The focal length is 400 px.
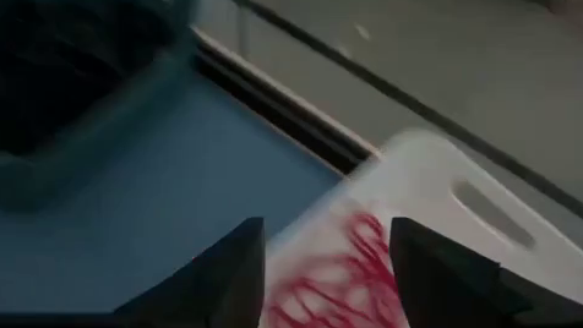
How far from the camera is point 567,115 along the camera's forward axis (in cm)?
167.1

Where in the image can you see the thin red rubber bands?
(346, 299)

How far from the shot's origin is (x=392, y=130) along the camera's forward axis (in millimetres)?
1480

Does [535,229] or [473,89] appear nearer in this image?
[535,229]

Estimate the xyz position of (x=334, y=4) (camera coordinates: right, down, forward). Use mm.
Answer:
(200, -736, 1836)

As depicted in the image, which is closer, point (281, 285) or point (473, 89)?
point (281, 285)

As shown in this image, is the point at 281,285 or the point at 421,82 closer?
the point at 281,285

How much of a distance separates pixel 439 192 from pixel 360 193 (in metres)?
0.068

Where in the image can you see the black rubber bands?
[9, 66]

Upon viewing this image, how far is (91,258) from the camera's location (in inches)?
9.87

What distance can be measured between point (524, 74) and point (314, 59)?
0.970 meters

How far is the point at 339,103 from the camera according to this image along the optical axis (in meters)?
1.514

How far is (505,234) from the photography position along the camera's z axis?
239 mm

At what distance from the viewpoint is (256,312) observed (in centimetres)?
9.3

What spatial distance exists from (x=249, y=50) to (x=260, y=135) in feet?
4.442

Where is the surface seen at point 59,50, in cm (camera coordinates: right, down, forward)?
(-15.9, -7.7, 27.2)

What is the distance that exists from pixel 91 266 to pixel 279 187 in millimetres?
135

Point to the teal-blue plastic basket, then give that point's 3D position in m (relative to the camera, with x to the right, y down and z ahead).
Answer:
(47, 170), at (-0.144, 0.004, 0.235)

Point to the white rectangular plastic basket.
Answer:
[512, 219]

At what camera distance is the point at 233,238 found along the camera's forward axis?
90 millimetres

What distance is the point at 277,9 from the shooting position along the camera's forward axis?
1757mm
